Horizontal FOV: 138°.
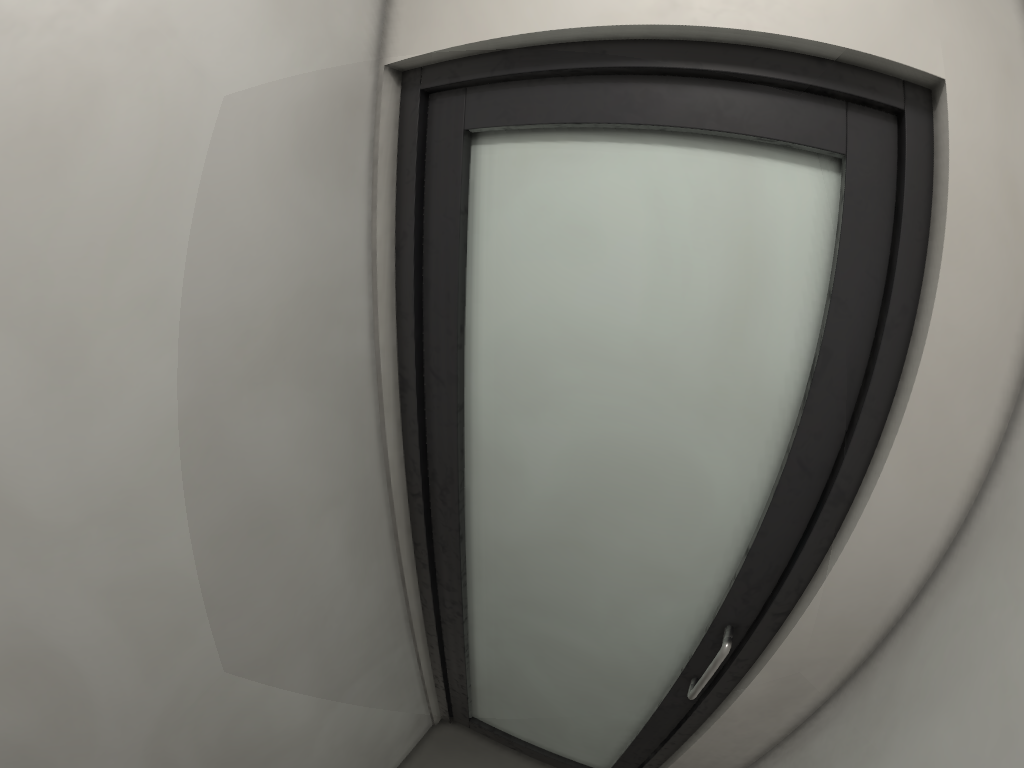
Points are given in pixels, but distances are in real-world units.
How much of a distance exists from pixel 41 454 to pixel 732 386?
87.7 cm

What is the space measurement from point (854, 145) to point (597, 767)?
182.6 centimetres

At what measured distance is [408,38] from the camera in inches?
19.96

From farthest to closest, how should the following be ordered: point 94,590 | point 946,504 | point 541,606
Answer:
point 541,606 → point 946,504 → point 94,590

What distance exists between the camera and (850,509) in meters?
0.464

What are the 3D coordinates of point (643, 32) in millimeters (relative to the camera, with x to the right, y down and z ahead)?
(166, -443, 391)

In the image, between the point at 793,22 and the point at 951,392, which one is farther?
the point at 951,392

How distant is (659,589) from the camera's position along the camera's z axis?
2.347 ft

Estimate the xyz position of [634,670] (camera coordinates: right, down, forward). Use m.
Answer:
(0.288, 0.674, 0.817)

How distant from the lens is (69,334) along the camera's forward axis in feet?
0.891

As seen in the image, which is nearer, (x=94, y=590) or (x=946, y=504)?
(x=94, y=590)

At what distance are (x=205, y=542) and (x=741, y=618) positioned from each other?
898 mm

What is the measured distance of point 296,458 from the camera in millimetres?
616

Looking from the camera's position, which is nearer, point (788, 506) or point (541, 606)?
point (788, 506)

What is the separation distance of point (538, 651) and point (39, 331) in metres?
1.163

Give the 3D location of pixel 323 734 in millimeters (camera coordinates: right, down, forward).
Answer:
(-471, 876, 735)

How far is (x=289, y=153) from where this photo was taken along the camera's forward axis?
47.2cm

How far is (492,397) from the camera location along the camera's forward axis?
755 mm

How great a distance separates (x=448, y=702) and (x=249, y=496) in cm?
124.3

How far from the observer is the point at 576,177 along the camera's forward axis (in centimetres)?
56.2

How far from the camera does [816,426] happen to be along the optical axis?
484mm

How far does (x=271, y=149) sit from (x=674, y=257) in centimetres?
56.8

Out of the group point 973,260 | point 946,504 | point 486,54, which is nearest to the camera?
point 973,260
